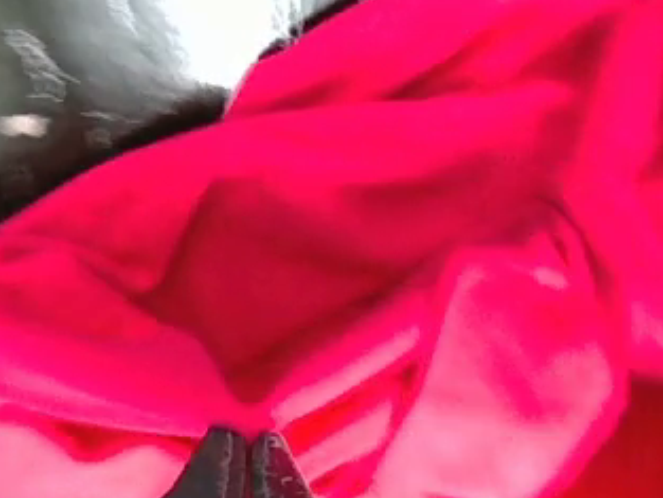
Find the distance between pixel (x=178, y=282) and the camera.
20.0 cm
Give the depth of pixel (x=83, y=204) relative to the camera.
19.8 cm
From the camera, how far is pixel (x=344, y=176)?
20.8 cm
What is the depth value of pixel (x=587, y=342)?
21.2 cm
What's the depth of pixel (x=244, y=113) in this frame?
21.2 cm
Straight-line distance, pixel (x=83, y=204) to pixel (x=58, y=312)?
2.8 cm
